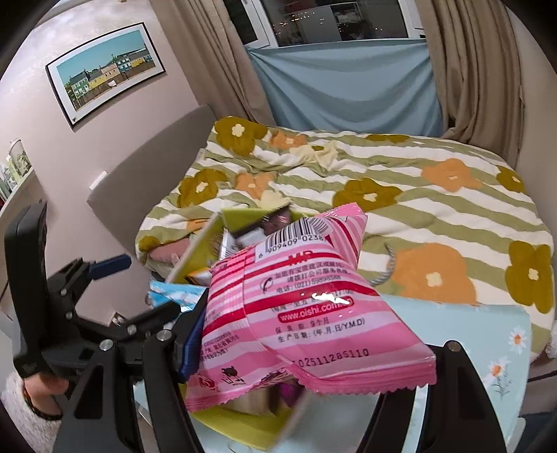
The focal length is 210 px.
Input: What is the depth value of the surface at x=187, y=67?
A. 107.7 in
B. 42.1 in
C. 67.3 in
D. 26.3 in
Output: B. 42.1 in
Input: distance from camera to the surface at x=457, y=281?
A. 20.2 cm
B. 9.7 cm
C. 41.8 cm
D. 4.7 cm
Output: C. 41.8 cm
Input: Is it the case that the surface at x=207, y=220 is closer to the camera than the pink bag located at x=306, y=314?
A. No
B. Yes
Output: A. No
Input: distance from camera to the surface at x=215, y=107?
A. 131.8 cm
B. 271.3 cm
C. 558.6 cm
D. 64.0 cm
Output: A. 131.8 cm
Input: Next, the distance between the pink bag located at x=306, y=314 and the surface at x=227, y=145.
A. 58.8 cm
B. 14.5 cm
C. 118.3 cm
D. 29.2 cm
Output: C. 118.3 cm
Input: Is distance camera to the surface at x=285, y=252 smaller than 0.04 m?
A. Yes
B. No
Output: B. No
